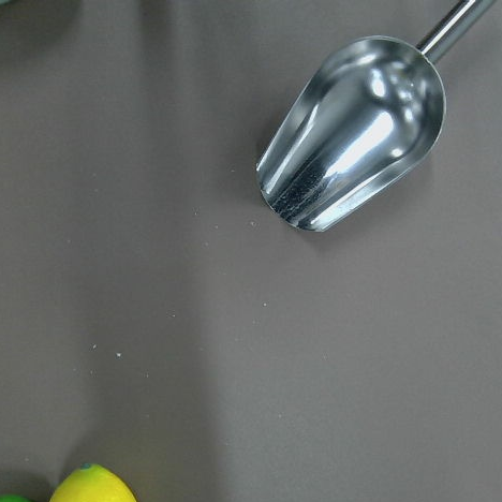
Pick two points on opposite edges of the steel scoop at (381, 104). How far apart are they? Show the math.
Real span: about 9.5 cm
Edges: (325, 62), (434, 144)
Span in pixels = sqrt((434 - 325)^2 + (144 - 62)^2) = 136 px
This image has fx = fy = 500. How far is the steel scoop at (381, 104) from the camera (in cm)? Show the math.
Depth = focal length * real span / span in pixels = 500 * 9.5 / 136 = 34.9 cm
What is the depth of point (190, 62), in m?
0.380
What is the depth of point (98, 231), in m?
0.381
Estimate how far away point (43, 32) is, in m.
0.378
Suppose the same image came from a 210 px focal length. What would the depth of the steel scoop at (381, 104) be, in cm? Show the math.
Depth = focal length * real span / span in pixels = 210 * 9.5 / 136 = 14.7 cm
